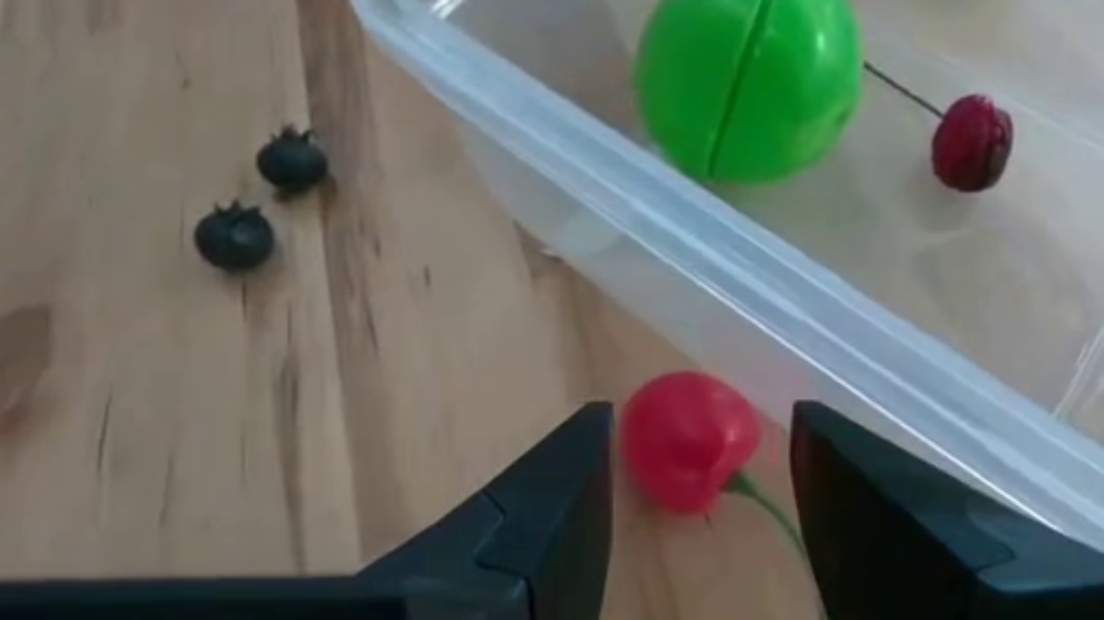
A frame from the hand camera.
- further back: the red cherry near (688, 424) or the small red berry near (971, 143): the small red berry
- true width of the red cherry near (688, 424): 24 millimeters
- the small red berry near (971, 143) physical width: 19 millimeters
